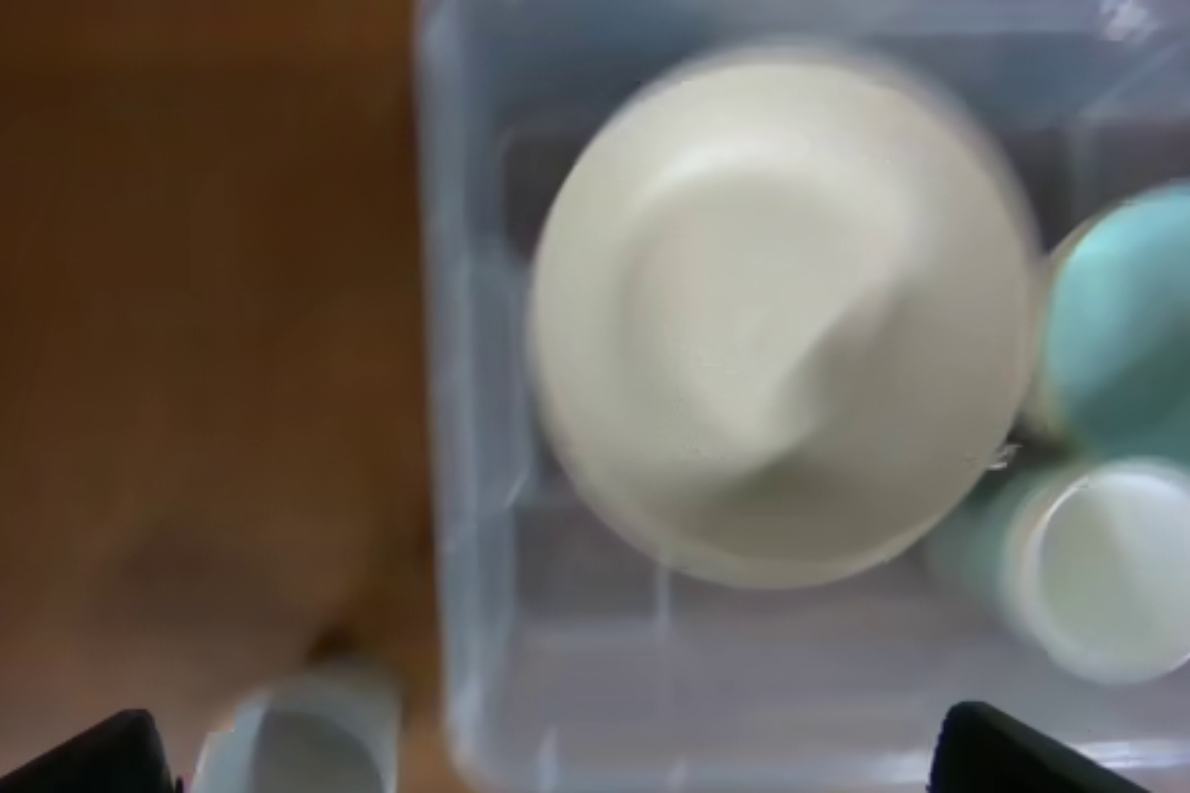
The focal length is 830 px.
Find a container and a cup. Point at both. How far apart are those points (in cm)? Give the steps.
Container: at (647, 684), depth ≈ 40.3 cm
Cup: at (1094, 547), depth ≈ 29.2 cm
Offset in the image plane ≈ 16.8 cm
Depth offset = 40.3 − 29.2 = 11.1 cm
Distance = √(offset in the image plane² + depth offset²) = √(16.8² + 11.1²) = 20.1 cm
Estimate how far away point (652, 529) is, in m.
0.323
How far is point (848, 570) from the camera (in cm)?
32.3
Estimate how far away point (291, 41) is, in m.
0.377
